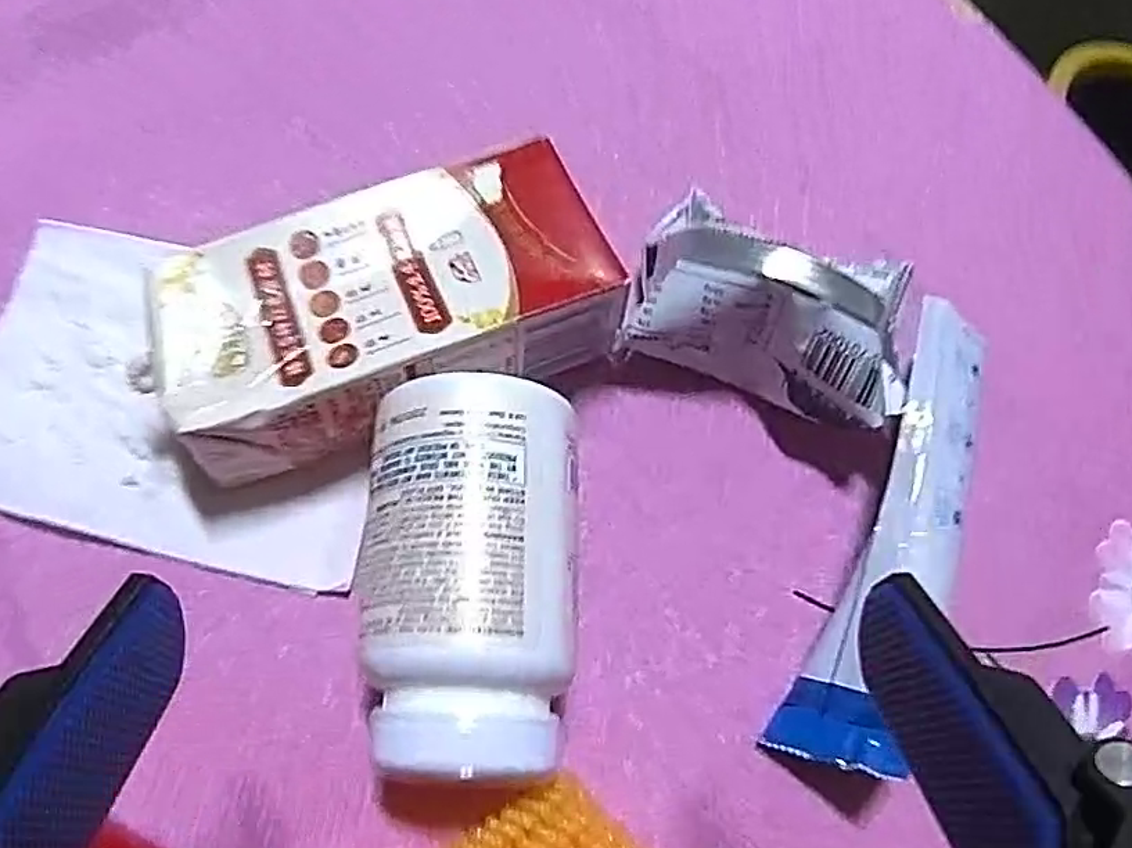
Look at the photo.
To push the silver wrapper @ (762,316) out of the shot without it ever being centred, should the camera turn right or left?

left

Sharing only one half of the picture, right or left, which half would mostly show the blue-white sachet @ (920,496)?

right

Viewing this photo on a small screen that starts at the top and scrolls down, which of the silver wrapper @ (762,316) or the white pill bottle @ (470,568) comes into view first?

the silver wrapper

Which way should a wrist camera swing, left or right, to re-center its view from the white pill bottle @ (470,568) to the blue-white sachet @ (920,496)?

right

